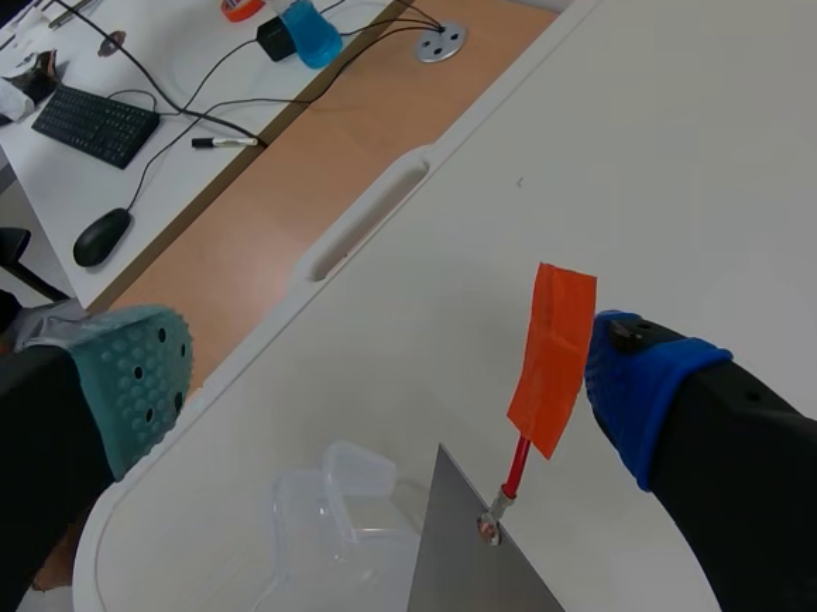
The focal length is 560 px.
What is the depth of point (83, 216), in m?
0.911
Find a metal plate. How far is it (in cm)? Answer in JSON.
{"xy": [436, 45], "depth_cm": 76.3}
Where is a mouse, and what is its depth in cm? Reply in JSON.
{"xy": [100, 236], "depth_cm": 82.3}
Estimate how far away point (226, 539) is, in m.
0.287
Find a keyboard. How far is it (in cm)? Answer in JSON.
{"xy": [98, 126], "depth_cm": 100.7}
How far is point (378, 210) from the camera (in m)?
0.359
